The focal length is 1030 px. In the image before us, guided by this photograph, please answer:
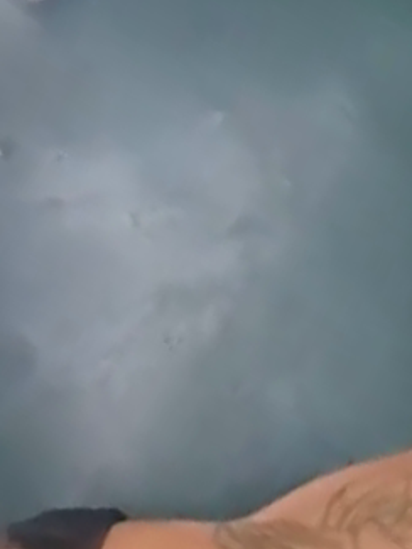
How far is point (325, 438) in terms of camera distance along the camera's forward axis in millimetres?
353

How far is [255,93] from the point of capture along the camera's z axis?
0.38 meters

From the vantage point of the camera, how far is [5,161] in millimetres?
378

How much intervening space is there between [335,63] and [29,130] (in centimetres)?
11.7

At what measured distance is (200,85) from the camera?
0.38 meters

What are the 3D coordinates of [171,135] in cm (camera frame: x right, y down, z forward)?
(-1.3, -5.1, 37.7)

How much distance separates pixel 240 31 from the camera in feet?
1.26

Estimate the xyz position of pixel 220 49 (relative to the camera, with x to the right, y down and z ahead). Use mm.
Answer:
(5, -85, 384)

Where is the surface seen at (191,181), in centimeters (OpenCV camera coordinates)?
(-0.5, -3.4, 37.1)

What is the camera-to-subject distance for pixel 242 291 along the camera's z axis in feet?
1.19

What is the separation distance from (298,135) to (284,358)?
81 mm

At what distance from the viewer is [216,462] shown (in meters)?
0.35

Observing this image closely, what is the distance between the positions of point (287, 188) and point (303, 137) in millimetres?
21

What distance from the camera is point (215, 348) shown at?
36.1 centimetres

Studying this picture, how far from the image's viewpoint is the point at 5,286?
1.218 feet

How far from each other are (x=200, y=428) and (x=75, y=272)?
0.230 ft

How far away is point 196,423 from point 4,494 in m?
0.07

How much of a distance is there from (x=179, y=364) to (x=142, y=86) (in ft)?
0.34
